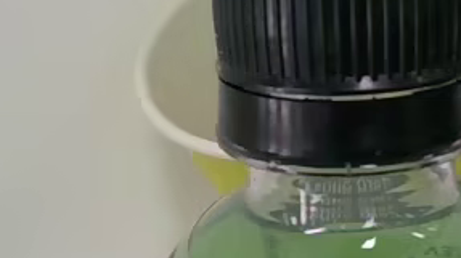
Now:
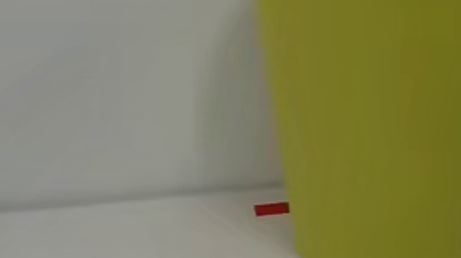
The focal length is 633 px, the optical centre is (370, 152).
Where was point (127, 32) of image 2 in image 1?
[52, 163]
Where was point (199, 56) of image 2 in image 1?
[142, 153]
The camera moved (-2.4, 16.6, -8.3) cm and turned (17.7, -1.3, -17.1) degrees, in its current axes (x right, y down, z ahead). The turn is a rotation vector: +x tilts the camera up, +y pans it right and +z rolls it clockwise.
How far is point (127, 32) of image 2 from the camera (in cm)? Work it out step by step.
Same point in image 1: (52, 163)
Lens distortion: small
Without the rotation = (52, 163) rotated by (-17.7, 1.3, 17.1) degrees = (42, 265)
Shift in y = 265 − 32 = 233 px
Pixels from centre = 265 − 152 = 113 px
Depth = (focal length × move down − pixels from centre × move ahead) / shift = (633 × 16.6 − 113 × (-8.3)) / 233 = (10507.8 − (-937.9)) / 233 = 11445.7 / 233 = 49.1 cm
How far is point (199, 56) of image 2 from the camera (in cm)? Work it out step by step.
Same point in image 1: (142, 153)
Lens distortion: small
Without the rotation = (142, 153) rotated by (-17.7, 1.3, 17.1) degrees = (131, 282)
Shift in y = 282 − 56 = 226 px
Pixels from centre = 282 − 152 = 130 px
Depth = (focal length × move down − pixels from centre × move ahead) / shift = (633 × 16.6 − 130 × (-8.3)) / 226 = (10507.8 − (-1079)) / 226 = 11586.8 / 226 = 51.3 cm
